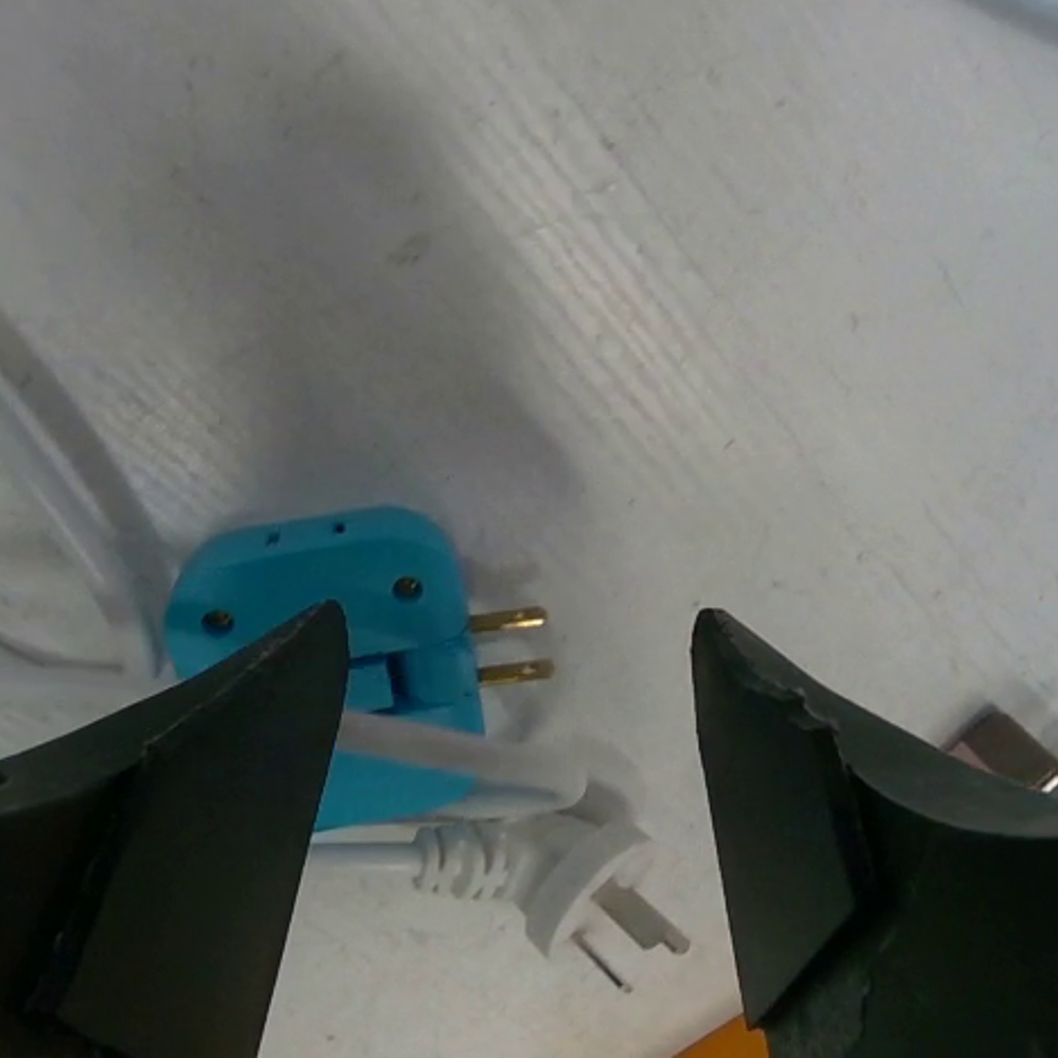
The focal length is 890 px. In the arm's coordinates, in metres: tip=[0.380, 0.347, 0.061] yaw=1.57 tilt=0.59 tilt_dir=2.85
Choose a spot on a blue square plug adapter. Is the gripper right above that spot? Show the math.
Blue square plug adapter: pixel (385, 561)
Going straight down, the gripper lands at: (488, 546)
Error right in the image ≈ -0.021 m
Error up in the image ≈ 0.003 m
Image right, in the arm's axes = (cos(yaw), sin(yaw)) = (cos(1.57), sin(1.57)) = (0.001, 1.000)
Image up, in the arm's axes = (-sin(yaw), cos(yaw)) = (-1.000, 0.001)
Move = error right × image right + error up × image up = -0.021 × (0.001, 1.000) + 0.003 × (-1.000, 0.001) = (-0.003, -0.021) m
New position = tip + move = (0.380, 0.347) + (-0.003, -0.021) = (0.377, 0.326) m
Distance to move = √((-0.003)² + (-0.021)²) = 0.021 m
Lined up (within 0.02 m)? 0.021 ≥ 0.02, so no
